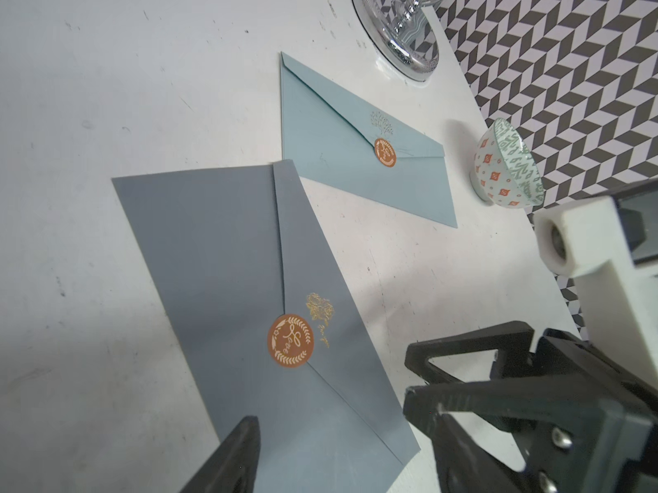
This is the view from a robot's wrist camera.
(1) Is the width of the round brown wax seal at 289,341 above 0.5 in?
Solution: yes
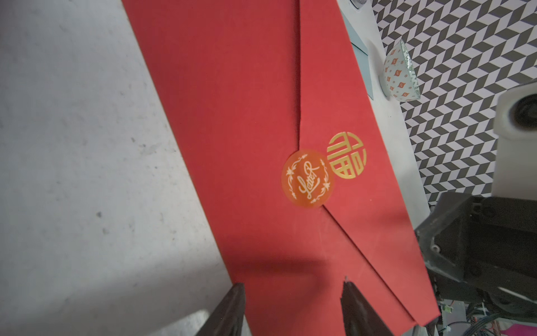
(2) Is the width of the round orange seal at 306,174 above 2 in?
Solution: no
